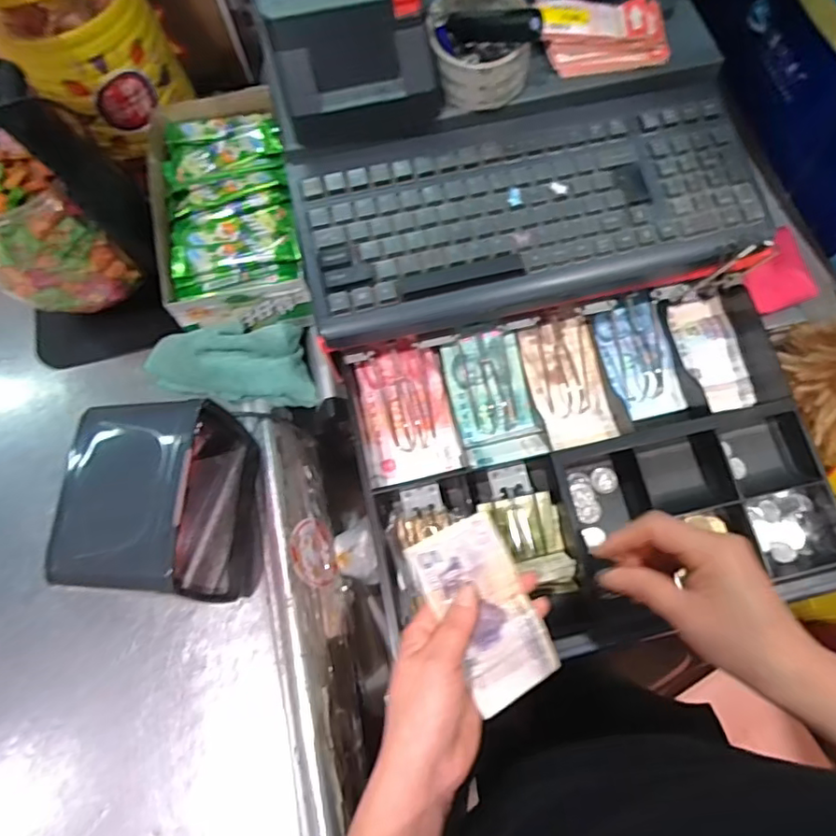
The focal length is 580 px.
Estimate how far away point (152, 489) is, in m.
0.420
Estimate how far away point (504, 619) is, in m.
0.380
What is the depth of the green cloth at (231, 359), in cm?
55.1
